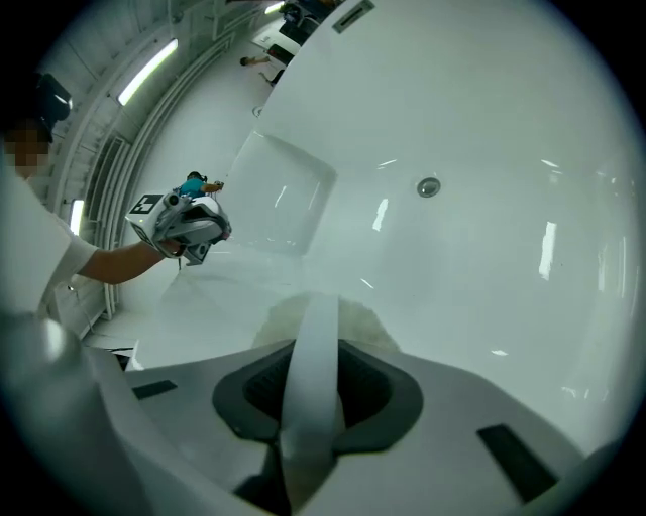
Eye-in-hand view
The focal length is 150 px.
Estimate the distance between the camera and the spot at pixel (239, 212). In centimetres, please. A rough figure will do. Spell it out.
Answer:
Sixty-nine centimetres
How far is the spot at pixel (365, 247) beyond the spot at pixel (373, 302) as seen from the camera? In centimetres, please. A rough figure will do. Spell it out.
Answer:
Seven centimetres
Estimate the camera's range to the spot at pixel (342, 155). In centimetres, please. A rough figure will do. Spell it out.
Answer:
Fifty-seven centimetres
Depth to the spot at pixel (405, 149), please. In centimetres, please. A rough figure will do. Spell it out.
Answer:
Thirty-eight centimetres
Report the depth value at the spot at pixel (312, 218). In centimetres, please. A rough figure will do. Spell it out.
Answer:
Seventy-three centimetres
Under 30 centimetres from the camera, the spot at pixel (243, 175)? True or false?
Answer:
False
